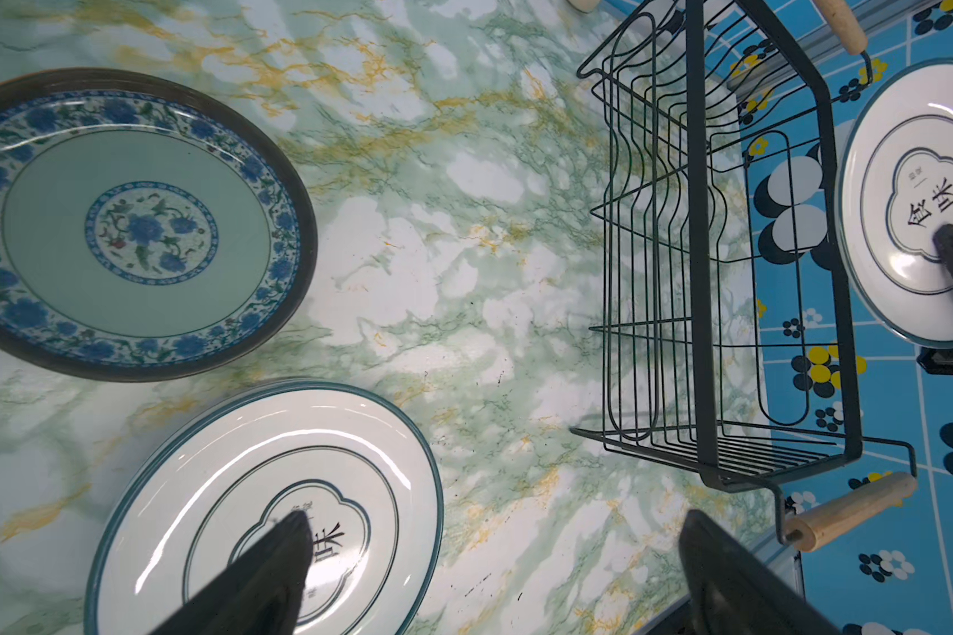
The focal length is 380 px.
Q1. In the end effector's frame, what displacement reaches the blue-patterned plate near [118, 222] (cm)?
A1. 19.2 cm left; 4.1 cm up; 13.3 cm forward

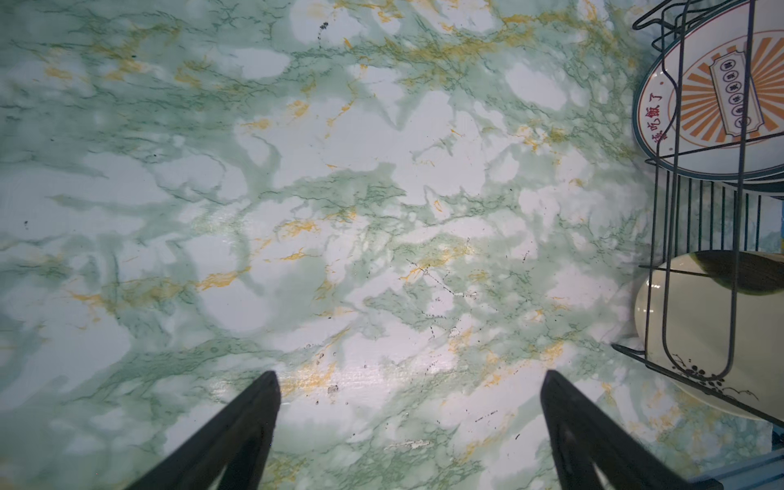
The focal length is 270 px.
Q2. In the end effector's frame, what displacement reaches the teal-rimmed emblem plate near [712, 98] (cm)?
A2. 34.5 cm right; 7.3 cm up; 27.2 cm forward

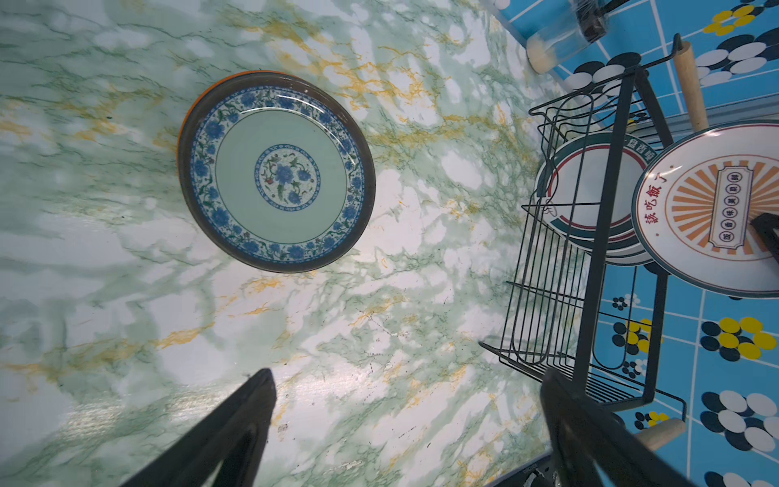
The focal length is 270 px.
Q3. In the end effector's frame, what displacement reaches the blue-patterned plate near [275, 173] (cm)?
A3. 10.7 cm left; 2.4 cm up; 16.2 cm forward

